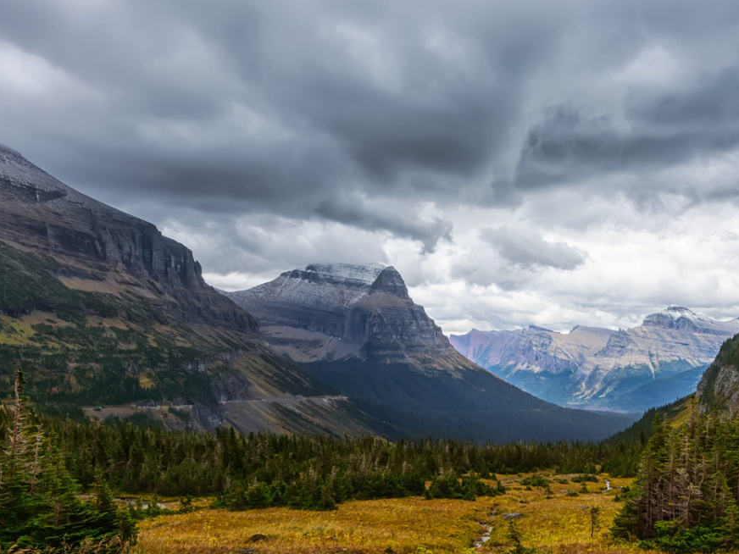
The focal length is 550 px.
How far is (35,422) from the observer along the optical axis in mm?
21188

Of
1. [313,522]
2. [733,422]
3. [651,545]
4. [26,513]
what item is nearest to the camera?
[26,513]

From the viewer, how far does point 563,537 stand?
3299 cm

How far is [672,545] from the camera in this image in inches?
880

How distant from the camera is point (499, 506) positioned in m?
55.4

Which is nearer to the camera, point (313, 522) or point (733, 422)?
point (733, 422)

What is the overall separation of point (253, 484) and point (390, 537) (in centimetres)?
3069

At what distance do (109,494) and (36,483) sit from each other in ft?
7.59

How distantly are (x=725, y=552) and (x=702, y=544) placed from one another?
41.5 inches

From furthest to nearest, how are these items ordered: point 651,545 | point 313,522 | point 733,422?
point 313,522, point 733,422, point 651,545

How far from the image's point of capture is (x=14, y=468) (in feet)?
62.2

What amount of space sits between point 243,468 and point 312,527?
1838 inches

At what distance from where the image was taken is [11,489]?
1897 centimetres

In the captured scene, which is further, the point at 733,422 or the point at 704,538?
the point at 733,422

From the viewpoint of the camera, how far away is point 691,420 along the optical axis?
31.1 meters

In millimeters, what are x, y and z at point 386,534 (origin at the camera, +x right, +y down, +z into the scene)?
(1619, 17302, 35725)

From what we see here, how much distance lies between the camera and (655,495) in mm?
26457

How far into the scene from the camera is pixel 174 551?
77.0 feet

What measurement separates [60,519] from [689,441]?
89.1 ft

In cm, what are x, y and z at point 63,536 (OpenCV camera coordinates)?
(-845, 803, 1898)

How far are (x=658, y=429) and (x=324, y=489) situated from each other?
38729 millimetres

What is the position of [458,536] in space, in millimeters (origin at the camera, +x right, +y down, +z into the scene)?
(6768, 18887, 37370)
